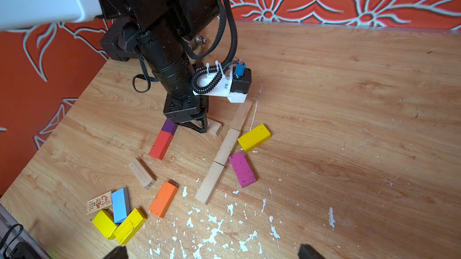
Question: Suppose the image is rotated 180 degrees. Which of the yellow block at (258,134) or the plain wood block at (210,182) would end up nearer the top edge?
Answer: The plain wood block.

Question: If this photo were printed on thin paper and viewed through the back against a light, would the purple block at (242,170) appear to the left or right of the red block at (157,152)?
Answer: Left.

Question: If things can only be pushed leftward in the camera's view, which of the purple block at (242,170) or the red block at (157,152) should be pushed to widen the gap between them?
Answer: The red block.

